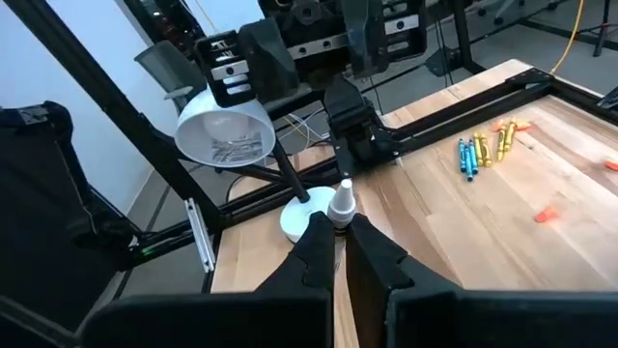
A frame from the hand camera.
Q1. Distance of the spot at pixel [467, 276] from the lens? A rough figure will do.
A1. Around 40 cm.

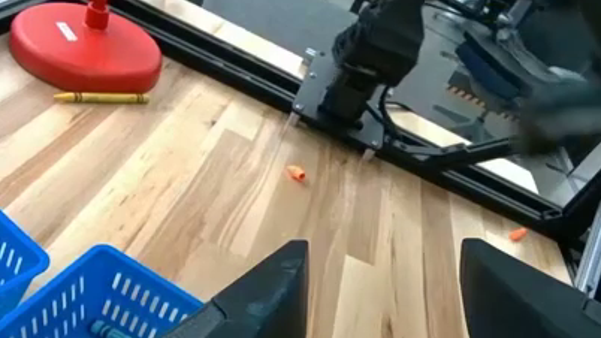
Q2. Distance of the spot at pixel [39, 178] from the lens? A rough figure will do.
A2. Around 41 cm.

